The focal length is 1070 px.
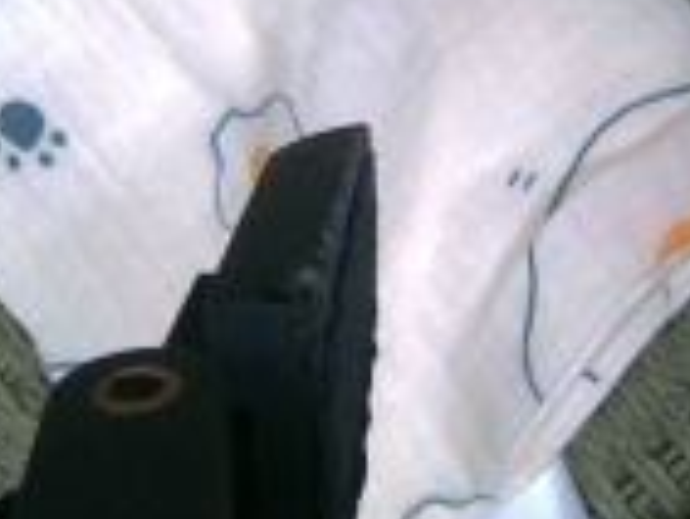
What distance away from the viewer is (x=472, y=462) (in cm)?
21.1

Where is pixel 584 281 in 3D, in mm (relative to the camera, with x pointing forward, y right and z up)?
(202, 46, -4)

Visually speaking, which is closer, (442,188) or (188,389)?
(188,389)

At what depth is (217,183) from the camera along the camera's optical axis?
0.213 meters

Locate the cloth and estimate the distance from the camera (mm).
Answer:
(335, 22), 198 mm

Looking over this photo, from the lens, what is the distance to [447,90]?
0.677 ft

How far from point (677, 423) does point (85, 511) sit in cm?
18.6

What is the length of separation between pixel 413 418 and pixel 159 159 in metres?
0.071

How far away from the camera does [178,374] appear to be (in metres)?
0.074

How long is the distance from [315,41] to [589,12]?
0.054 meters

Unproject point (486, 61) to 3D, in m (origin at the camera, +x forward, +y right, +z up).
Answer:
(0.206, 0.028, 0.039)

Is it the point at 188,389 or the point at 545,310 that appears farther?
the point at 545,310

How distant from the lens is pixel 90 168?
21.5 cm

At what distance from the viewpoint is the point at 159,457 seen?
0.217 feet

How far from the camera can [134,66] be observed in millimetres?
210

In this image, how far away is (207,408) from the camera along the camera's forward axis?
0.070 m
